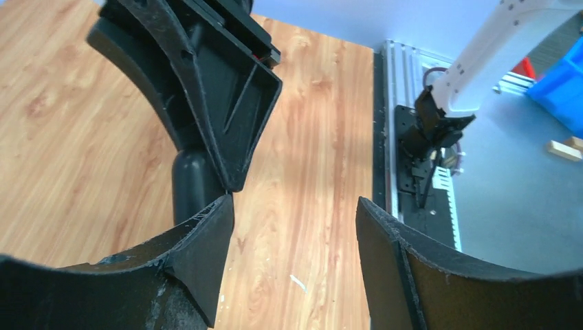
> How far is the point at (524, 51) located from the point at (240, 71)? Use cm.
35.5 cm
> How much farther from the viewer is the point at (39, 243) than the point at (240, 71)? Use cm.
18.4 cm
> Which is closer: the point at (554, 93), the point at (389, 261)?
the point at (389, 261)
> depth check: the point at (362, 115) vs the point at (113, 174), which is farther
the point at (362, 115)
